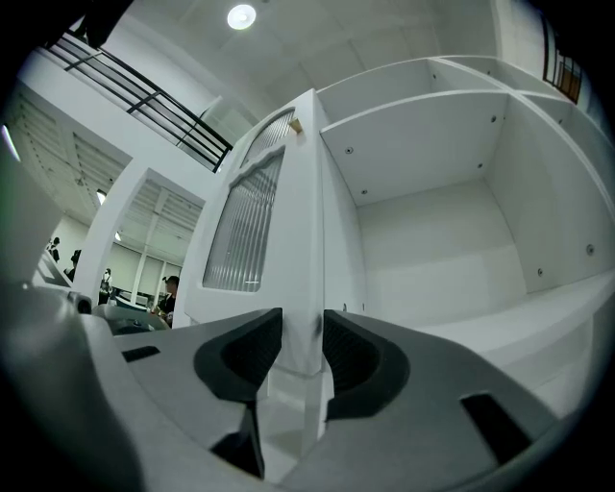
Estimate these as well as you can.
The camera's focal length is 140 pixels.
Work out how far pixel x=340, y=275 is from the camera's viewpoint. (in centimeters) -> Depth: 14.9 centimeters.
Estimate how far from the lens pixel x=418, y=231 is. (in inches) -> Looks like 11.4 inches.
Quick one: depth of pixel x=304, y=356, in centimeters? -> It's 9.5 centimeters away.
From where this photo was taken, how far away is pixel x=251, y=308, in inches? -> Around 5.0 inches.
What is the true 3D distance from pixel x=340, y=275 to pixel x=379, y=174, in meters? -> 0.264 meters
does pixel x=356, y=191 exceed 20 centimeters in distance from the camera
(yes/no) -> yes
